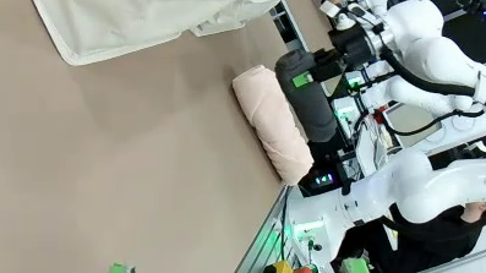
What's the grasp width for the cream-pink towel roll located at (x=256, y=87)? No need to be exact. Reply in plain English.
Width-wise, the cream-pink towel roll located at (x=256, y=87) comes in at 0.07m.
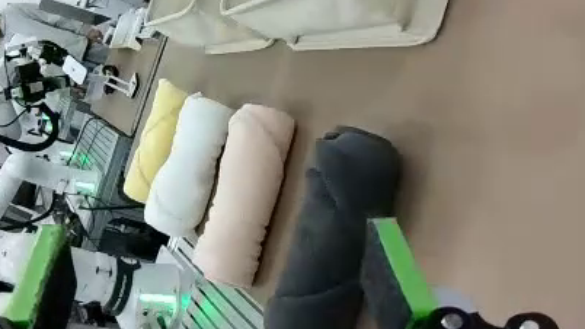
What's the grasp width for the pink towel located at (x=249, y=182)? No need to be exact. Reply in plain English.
Width-wise, the pink towel located at (x=249, y=182) comes in at 0.07m.
